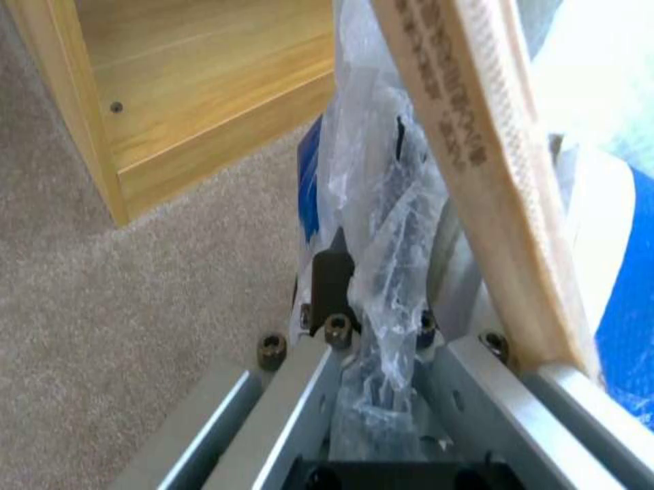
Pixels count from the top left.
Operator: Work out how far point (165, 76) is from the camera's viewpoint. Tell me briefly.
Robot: From the lens, point (165, 76) is about 18.1 in away.
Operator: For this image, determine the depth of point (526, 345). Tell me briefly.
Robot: The distance from the camera to point (526, 345) is 3.1 in.
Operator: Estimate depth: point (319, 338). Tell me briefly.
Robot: In this image, the depth of point (319, 338) is roughly 3.9 in.
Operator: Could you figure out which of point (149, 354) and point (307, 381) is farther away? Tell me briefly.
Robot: Comparing how far point (149, 354) and point (307, 381) are from the camera, the farther is point (149, 354).
